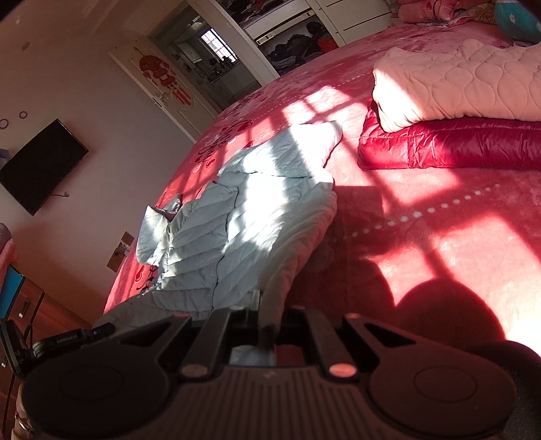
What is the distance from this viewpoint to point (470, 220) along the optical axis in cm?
20.8

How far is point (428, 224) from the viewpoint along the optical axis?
0.242 m

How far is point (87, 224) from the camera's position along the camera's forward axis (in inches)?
54.30

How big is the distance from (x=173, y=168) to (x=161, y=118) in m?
0.587

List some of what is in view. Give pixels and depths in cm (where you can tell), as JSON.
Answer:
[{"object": "folded red jacket", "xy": [450, 146], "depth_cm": 24.0}, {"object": "pink quilted garment", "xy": [456, 88], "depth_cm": 20.5}, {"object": "wall TV", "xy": [37, 166]}]

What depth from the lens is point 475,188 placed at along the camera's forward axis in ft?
0.734

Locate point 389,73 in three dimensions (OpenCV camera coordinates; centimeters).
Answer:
(17.1, -23.4, 27.7)

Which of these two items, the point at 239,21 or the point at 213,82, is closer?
the point at 239,21

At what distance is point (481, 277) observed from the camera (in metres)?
0.168

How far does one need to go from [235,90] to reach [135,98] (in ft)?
8.738

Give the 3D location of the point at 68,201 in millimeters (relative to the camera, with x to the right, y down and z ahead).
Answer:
(-1341, -241, 1273)

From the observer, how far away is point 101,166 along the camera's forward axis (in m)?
1.556

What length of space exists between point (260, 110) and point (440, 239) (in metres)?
0.920

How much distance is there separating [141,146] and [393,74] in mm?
2184

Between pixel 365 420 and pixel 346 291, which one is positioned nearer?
pixel 365 420

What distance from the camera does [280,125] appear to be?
0.689 metres

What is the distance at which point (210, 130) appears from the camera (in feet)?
4.339

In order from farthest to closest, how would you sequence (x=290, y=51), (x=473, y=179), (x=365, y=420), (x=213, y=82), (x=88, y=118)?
(x=213, y=82), (x=290, y=51), (x=88, y=118), (x=473, y=179), (x=365, y=420)
